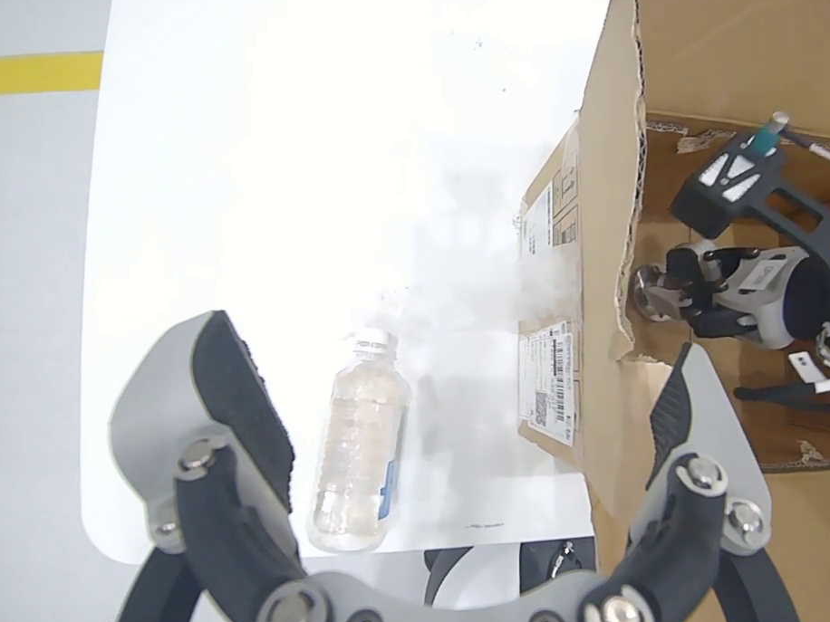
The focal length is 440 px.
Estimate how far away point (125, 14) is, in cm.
40.1
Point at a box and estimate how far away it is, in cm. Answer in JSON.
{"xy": [802, 8], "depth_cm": 24.3}
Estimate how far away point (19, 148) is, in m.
0.93
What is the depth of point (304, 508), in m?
0.40
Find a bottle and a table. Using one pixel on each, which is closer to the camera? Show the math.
Bottle: at (357, 446), depth ~ 35.3 cm
Table: at (258, 116), depth ~ 41.2 cm
Comparison: 35.3 < 41.2
Answer: bottle
